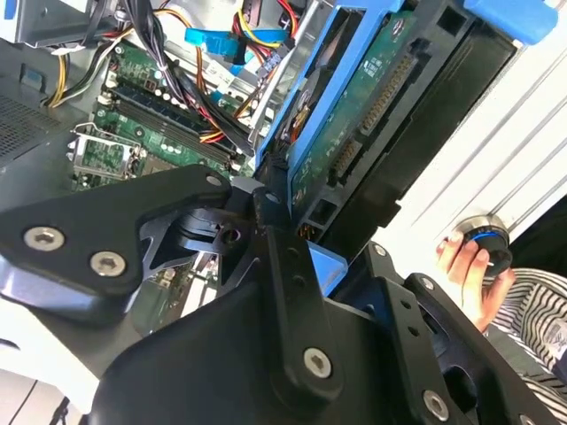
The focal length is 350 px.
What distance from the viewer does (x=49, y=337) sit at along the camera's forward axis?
60mm

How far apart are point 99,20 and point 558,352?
2.703 ft

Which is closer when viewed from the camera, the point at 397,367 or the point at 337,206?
the point at 397,367

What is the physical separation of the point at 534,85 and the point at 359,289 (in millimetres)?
391

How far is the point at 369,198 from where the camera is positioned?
113mm

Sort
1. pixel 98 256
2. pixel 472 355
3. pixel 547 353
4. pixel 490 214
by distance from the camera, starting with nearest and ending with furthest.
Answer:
pixel 98 256 < pixel 472 355 < pixel 490 214 < pixel 547 353

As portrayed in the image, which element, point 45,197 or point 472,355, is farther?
point 45,197

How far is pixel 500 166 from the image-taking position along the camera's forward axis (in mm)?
418

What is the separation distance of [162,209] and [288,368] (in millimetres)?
49

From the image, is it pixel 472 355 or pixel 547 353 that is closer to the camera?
pixel 472 355

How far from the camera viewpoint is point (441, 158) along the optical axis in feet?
1.36

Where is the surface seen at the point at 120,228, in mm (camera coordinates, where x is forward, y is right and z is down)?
(74, -34, 4)

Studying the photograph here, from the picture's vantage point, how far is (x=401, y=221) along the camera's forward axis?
18.17 inches

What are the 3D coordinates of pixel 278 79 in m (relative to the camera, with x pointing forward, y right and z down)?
(0.229, -0.002, -0.086)

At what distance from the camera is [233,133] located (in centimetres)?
31.1

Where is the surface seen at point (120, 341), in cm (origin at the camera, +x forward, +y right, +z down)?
(6.4, -3.0, 2.4)

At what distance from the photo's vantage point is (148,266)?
0.313 feet

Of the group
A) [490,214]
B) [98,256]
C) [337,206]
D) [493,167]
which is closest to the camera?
[98,256]

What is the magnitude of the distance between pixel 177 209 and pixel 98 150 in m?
0.37

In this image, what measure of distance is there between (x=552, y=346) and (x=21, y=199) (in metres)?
0.84

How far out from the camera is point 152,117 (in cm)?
36.0

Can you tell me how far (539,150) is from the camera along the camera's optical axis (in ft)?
1.33

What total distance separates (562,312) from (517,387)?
0.73m
